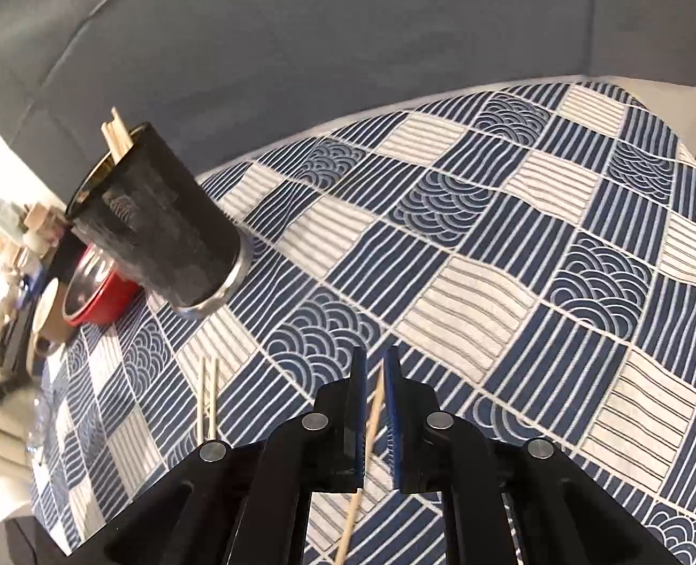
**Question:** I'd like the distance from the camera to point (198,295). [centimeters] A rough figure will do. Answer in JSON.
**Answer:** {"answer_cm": 28}

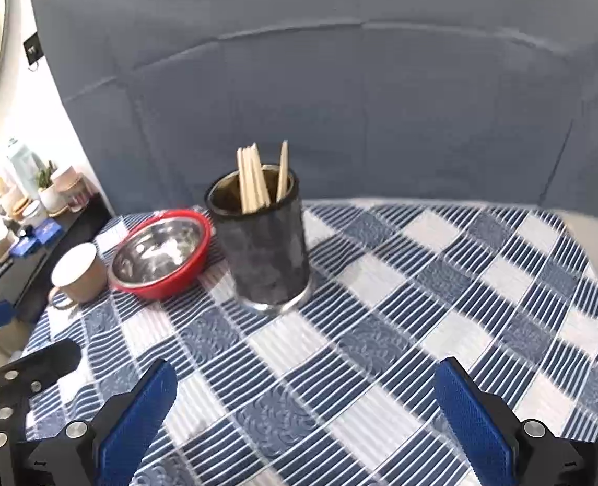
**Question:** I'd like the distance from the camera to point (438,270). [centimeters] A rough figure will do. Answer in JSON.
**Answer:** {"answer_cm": 43}

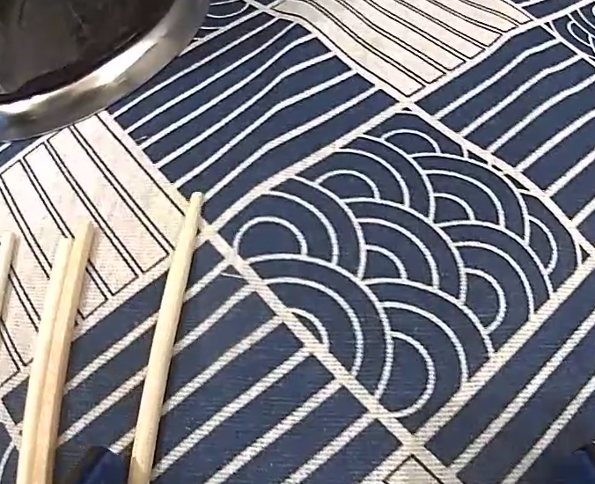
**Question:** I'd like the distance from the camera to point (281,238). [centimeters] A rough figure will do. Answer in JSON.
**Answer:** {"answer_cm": 14}

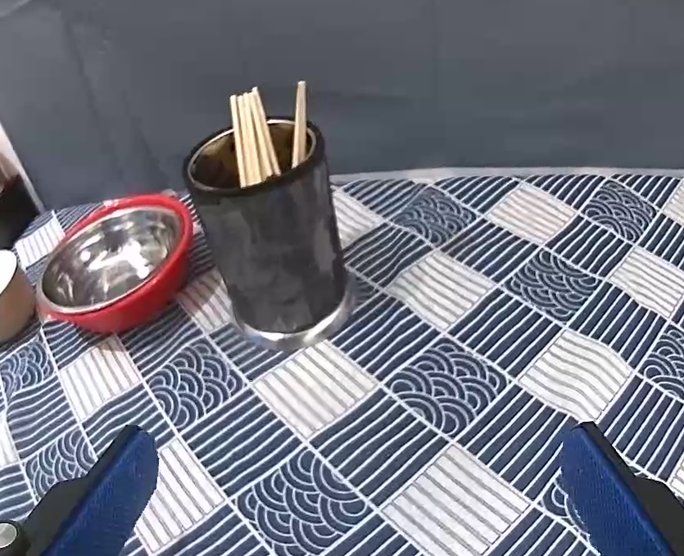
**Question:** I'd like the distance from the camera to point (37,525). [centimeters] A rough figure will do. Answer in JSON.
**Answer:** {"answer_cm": 7}

